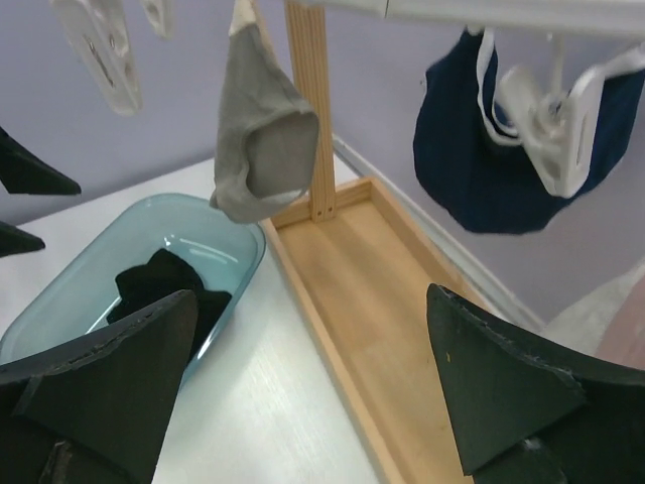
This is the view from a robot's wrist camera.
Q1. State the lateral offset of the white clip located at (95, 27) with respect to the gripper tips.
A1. 12.2 cm left.

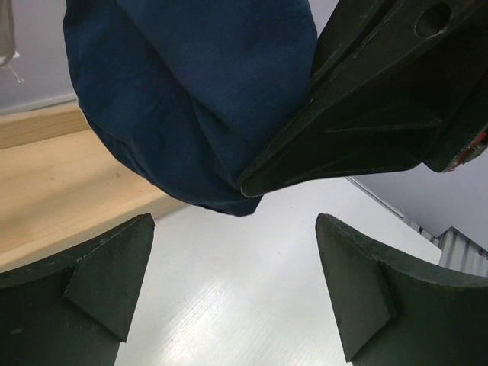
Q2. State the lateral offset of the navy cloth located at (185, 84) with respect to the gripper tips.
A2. 1.7 cm left.

